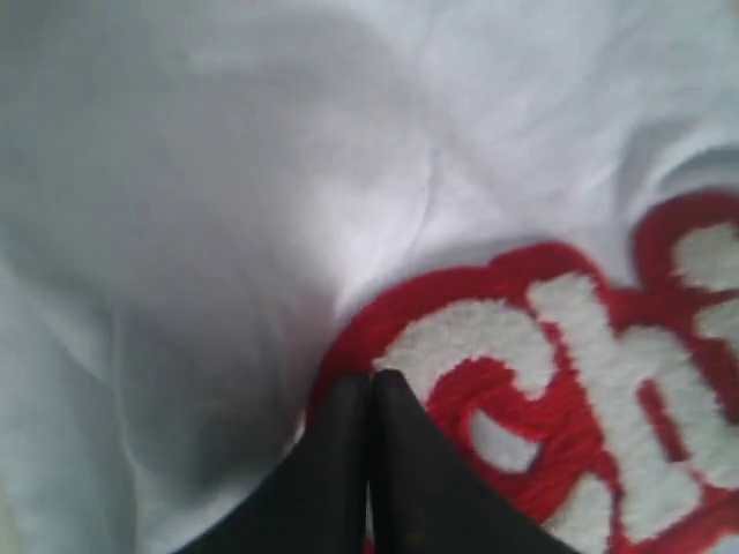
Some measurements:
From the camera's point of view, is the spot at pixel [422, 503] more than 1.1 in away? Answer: yes
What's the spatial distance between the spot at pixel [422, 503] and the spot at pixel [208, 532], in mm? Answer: Close to 25 mm.
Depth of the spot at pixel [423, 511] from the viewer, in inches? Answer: Maybe 2.7 in.
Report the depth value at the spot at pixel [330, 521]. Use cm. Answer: The spot at pixel [330, 521] sits about 6.7 cm away.
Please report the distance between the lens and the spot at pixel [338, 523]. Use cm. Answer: That's 6.6 cm.
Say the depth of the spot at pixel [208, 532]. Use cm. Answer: Around 6.3 cm.
